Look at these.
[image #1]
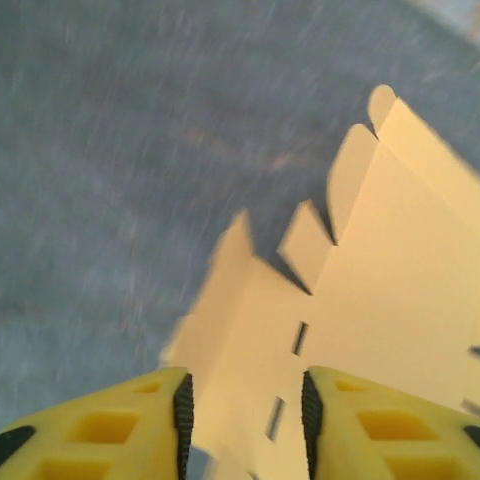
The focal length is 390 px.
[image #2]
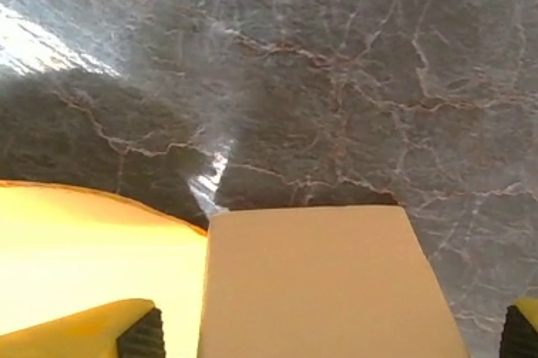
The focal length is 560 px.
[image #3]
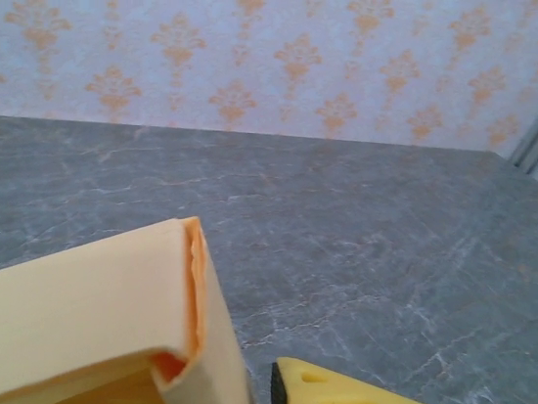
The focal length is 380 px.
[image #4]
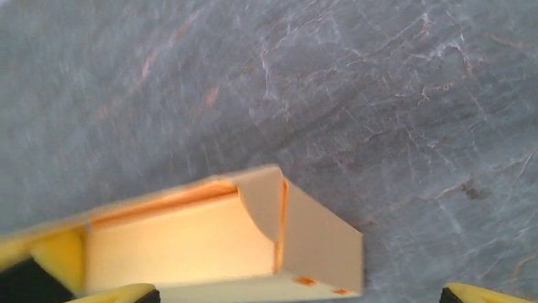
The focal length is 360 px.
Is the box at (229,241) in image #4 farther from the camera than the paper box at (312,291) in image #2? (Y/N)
Y
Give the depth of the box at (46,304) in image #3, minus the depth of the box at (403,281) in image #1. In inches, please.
-9.4 inches
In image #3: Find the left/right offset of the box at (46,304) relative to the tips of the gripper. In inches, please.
left by 1.4 inches
